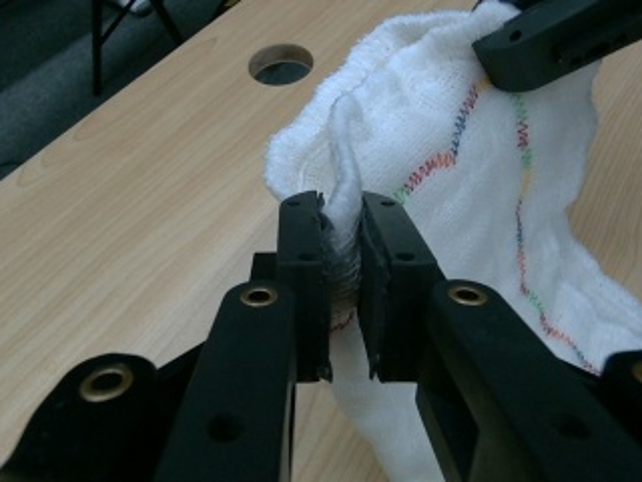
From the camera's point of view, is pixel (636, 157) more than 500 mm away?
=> Nope
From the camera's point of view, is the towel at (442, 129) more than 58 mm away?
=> Yep
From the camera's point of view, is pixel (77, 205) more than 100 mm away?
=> Yep
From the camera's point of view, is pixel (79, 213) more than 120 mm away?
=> Yep
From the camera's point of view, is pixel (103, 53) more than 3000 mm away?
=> Nope
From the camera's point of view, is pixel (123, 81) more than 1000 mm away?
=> Yep
